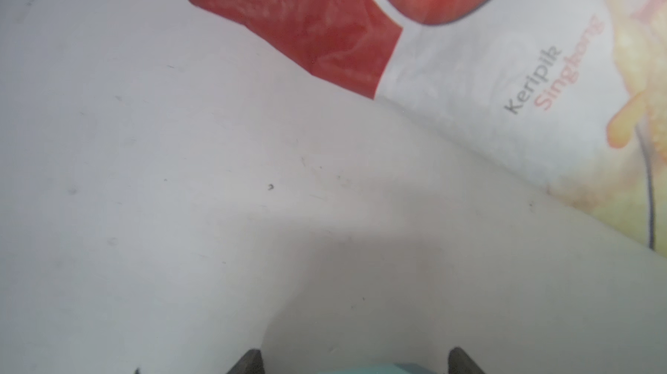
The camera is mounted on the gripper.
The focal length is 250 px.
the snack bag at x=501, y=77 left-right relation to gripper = Right
